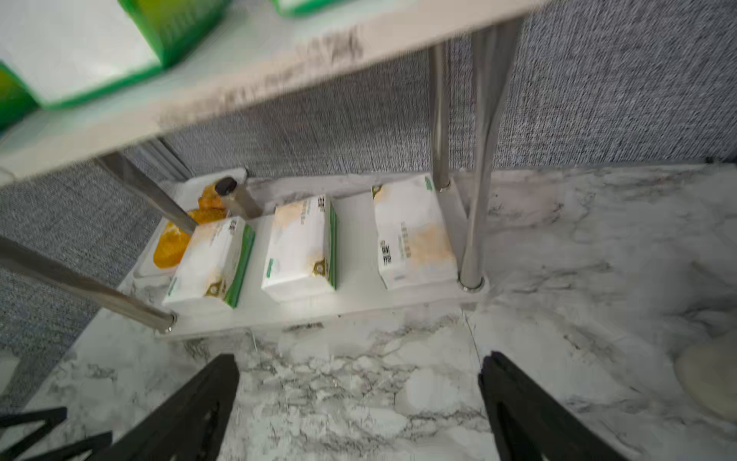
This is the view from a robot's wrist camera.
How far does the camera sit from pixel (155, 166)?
About 75.9 centimetres.
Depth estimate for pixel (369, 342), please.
Approximately 37.9 centimetres.
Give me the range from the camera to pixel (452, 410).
It's about 30.6 centimetres away.
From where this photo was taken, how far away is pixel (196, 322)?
The depth is 40.6 centimetres.
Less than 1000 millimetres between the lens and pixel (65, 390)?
yes
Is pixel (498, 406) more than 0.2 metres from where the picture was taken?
no
